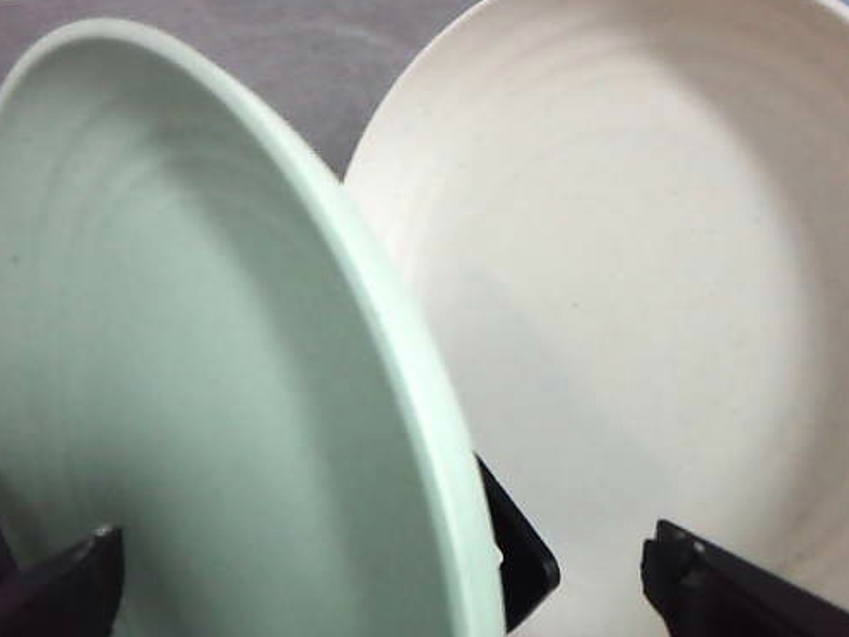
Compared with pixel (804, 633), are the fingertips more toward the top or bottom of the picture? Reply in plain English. The fingertips are closer to the top edge than pixel (804, 633).
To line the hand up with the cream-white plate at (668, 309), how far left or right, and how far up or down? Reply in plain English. Move the gripper 3.2 inches to the right and 0.6 inches up.
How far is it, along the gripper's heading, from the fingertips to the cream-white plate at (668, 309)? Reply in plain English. 4.3 inches forward.
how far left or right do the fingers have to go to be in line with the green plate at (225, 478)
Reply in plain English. 1.4 inches to the left to line up with the green plate at (225, 478).
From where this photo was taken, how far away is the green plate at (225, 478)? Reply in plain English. Looks like 6.9 inches.
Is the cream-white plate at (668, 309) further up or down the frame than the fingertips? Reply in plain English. In the frame, the cream-white plate at (668, 309) appears further up.
